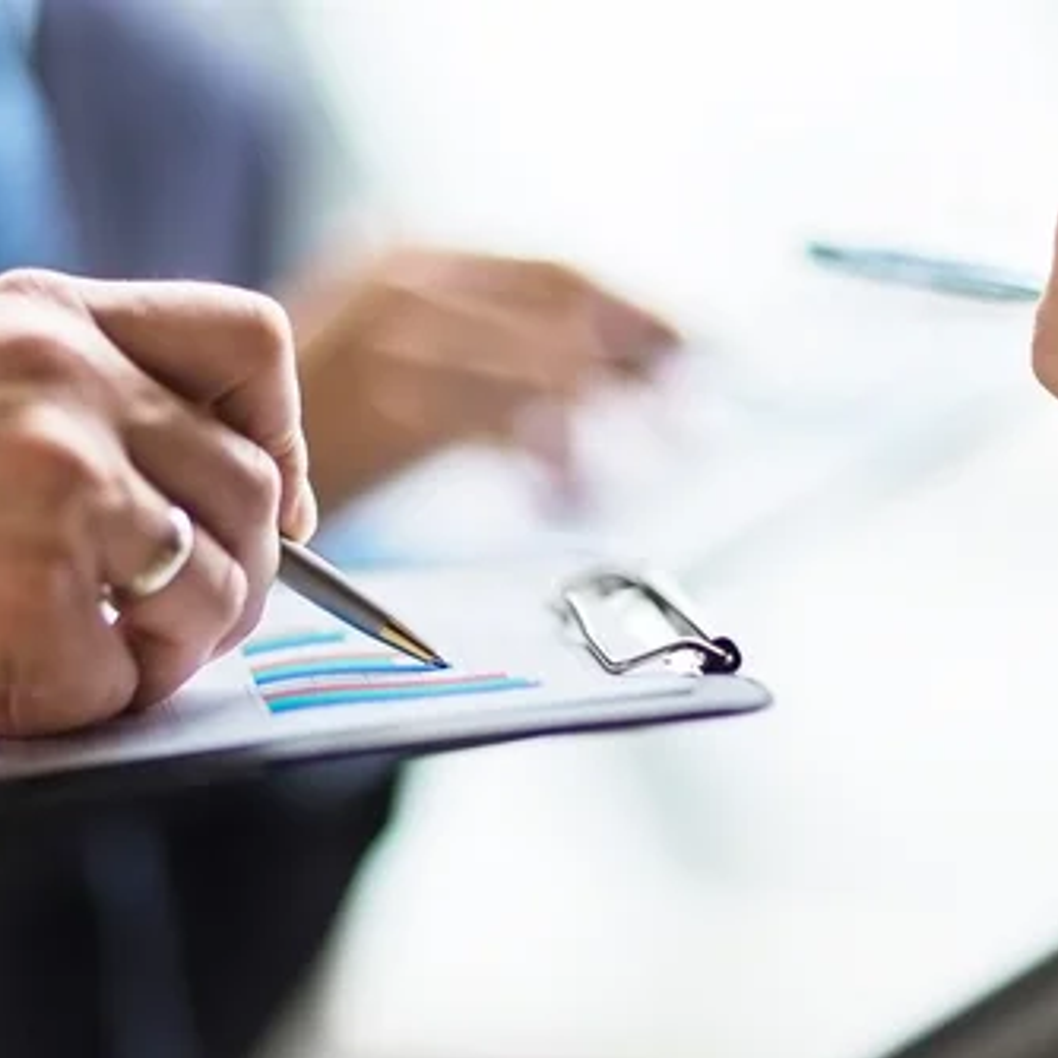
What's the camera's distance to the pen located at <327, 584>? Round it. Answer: Approximately 71 cm.
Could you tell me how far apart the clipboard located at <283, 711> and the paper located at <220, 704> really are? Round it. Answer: Approximately 2 cm.
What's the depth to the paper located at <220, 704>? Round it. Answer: Approximately 69 cm.
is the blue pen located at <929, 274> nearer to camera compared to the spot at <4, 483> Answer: No.
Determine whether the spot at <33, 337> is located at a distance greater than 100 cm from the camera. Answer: No.
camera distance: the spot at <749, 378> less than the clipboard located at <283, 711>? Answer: No.
